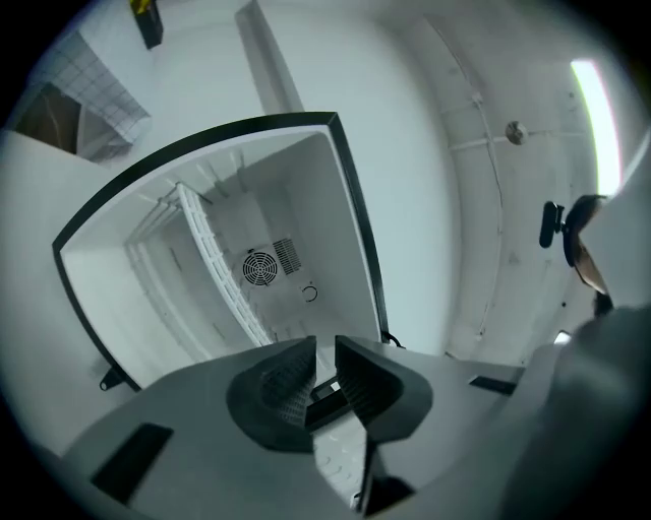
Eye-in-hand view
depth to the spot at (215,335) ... 33.0 cm
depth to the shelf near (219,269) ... 19.0 cm
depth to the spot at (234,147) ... 12.9 cm
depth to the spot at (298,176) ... 25.6 cm
